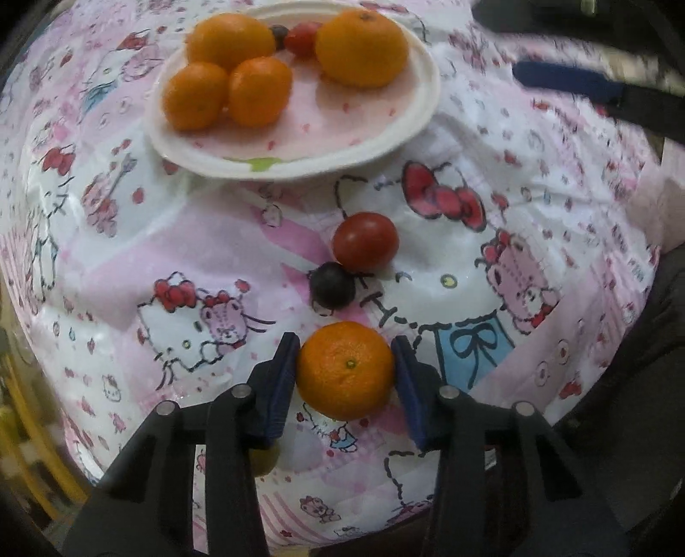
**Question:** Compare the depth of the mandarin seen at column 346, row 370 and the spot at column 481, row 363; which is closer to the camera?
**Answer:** the mandarin seen at column 346, row 370

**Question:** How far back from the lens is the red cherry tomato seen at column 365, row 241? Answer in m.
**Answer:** about 0.122 m

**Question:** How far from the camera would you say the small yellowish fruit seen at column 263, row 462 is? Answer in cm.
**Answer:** about 9.8 cm

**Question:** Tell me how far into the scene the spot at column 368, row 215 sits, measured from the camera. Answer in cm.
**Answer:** about 12.6 cm

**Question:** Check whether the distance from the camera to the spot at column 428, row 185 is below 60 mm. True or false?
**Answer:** false

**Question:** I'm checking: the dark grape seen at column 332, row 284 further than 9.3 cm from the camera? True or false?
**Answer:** true

